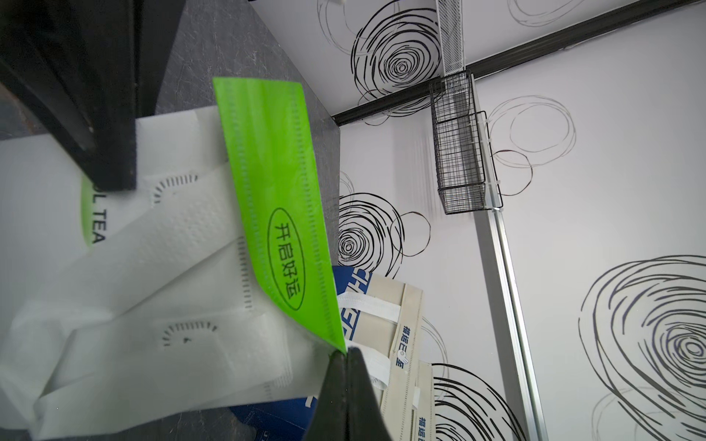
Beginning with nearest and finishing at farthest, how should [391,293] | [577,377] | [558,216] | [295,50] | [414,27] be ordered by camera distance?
[391,293], [577,377], [558,216], [414,27], [295,50]

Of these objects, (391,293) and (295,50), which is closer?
(391,293)

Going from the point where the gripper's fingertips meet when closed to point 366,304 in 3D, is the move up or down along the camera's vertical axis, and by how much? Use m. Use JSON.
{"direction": "down", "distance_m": 0.059}

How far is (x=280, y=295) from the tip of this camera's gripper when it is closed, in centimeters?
3.5

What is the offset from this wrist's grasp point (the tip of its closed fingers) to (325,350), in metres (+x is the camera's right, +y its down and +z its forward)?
(-0.010, 0.002, 0.011)

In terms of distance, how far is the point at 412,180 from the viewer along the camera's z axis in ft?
2.454

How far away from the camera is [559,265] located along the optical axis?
536 mm

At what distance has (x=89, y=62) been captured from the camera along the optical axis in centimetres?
7.6

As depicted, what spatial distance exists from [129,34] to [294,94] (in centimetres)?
5.5

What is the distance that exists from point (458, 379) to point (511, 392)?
102mm

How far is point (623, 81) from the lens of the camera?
0.578 meters

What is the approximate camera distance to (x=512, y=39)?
64.9cm

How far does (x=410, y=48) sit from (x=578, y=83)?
42.9cm

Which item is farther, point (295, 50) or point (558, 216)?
point (295, 50)

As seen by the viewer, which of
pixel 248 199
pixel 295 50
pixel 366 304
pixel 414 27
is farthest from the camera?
pixel 295 50

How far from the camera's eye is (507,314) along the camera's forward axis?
1.703 ft

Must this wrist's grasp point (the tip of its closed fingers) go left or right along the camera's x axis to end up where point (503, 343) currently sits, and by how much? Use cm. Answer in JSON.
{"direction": "right", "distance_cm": 34.7}

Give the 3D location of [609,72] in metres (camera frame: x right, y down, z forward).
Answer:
(0.636, -0.330, 0.595)

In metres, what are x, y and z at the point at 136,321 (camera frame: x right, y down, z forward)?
(-0.084, 0.038, 0.099)

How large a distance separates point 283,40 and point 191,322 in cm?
72.7

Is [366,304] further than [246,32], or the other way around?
[246,32]

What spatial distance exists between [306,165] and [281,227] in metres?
0.026

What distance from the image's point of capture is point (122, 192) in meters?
0.100

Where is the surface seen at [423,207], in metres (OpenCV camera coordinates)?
(0.222, -0.033, 0.712)

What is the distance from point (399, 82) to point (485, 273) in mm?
574

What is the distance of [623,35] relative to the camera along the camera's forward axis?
602mm

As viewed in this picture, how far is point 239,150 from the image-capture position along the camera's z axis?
92 mm
